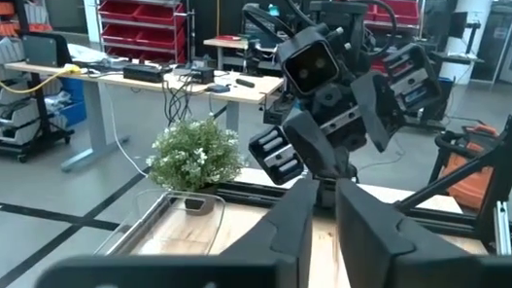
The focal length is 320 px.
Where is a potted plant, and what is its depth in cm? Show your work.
Pixel: (197, 162)
Opposite edges: (147, 161), (238, 149)
Apparent size = √((238 - 147)² + (161 - 149)²) = 92 px
Actual size ≈ 19.0 cm
Depth = focal length × actual size / apparent size = 320 × 19.0 / 92 = 66.1 cm
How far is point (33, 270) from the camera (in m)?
1.54
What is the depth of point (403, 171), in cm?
290.0
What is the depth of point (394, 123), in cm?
28.4
